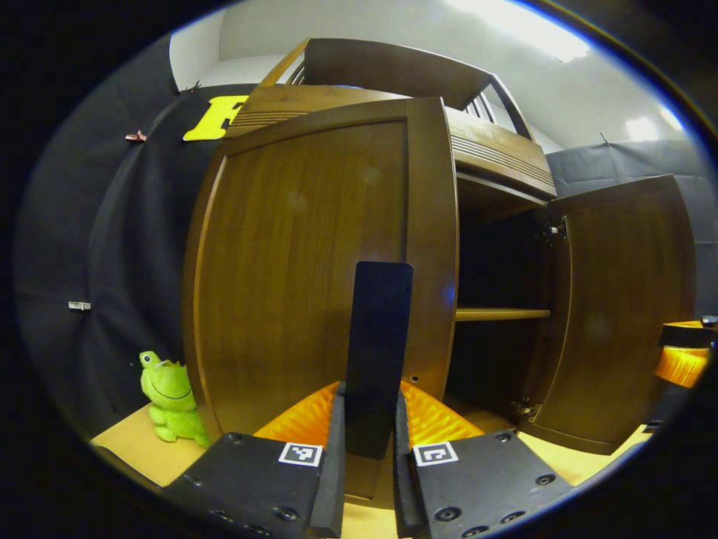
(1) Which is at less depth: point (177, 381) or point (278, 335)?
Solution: point (278, 335)
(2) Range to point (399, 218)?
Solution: 0.154 metres
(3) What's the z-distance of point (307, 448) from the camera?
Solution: 0.061 metres
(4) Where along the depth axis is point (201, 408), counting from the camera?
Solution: 0.206 metres
